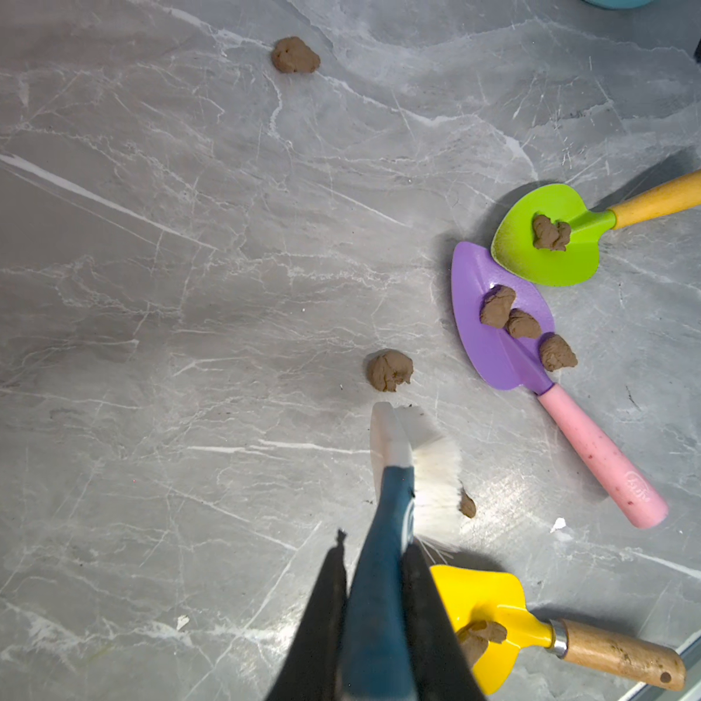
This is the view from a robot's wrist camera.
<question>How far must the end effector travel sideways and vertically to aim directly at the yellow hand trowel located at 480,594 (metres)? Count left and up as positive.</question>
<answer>-0.067, -0.162</answer>
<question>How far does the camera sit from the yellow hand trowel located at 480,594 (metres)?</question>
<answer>0.254</answer>
